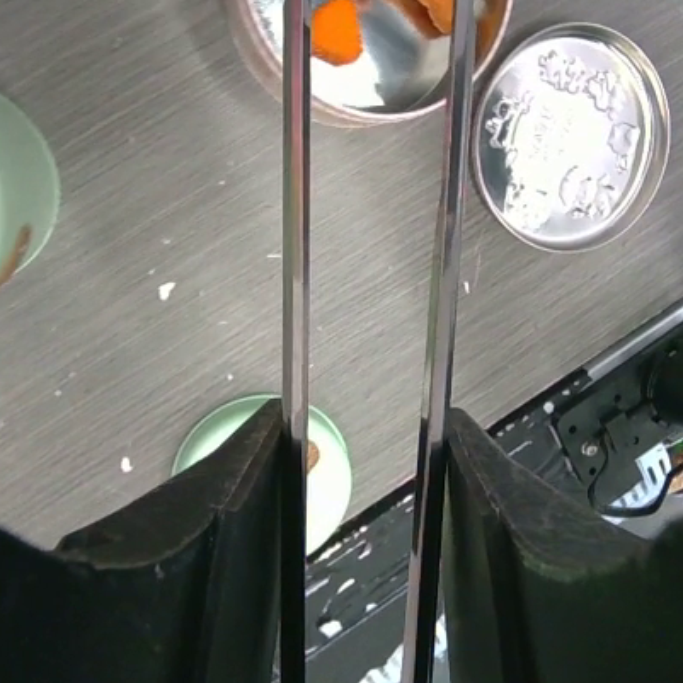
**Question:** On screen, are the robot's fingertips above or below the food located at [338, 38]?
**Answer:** below

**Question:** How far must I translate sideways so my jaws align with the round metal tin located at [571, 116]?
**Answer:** 5.0 in to the right

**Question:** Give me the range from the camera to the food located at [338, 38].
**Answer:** approx. 13.7 in

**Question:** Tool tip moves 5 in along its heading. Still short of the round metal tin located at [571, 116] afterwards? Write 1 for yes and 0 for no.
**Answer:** 1

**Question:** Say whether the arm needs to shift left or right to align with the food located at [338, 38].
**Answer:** left

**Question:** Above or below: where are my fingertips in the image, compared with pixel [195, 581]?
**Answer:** above

